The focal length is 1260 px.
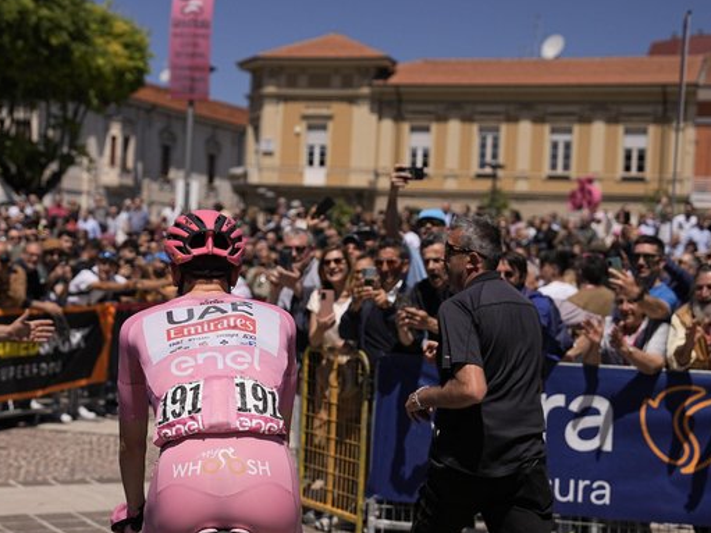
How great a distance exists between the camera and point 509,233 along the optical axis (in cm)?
2599

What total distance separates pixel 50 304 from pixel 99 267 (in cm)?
338

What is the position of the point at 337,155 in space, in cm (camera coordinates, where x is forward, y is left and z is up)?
(7244, 105, 640)

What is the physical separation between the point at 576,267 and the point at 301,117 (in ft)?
199

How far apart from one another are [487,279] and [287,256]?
19.2 ft

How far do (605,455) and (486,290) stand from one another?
3.51m

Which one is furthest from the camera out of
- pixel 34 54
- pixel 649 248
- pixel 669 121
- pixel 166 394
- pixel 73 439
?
pixel 669 121

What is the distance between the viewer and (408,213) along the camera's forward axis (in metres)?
24.5

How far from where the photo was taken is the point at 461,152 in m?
70.5

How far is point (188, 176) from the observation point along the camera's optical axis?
23.4m

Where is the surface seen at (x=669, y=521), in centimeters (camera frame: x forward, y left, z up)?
(852, -211, -171)

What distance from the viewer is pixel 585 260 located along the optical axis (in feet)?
33.8

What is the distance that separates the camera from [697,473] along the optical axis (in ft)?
28.1

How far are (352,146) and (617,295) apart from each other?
63.3m

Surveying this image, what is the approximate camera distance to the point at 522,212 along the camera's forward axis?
2718 inches

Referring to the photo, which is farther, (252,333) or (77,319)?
(77,319)

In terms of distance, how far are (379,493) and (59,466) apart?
3952 mm

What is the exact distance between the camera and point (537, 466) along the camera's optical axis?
18.0 feet

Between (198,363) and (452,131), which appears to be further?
(452,131)

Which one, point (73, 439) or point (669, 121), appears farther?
point (669, 121)

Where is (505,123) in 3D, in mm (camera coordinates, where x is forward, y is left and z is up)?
(70055, -8278, 7906)

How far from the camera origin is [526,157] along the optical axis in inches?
2739

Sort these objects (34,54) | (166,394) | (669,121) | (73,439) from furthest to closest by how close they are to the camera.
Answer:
(669,121), (34,54), (73,439), (166,394)
